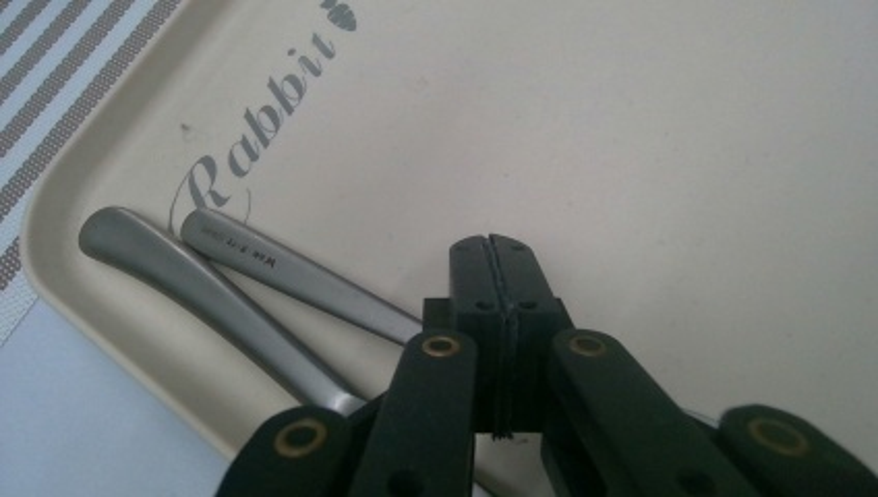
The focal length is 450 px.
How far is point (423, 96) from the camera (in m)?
0.137
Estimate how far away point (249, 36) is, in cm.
16.1
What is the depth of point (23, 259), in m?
0.132
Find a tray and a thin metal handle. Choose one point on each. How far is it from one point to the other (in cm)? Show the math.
Tray: pixel (638, 135), depth ≈ 11.9 cm
Thin metal handle: pixel (230, 243), depth ≈ 13.1 cm
Offset across the image ≈ 11.8 cm
Depth offset = 13.1 - 11.9 = 1.2 cm
Straight-line distance = √(offset across the image² + depth offset²) = √(11.8² + 1.2²) = 11.9 cm
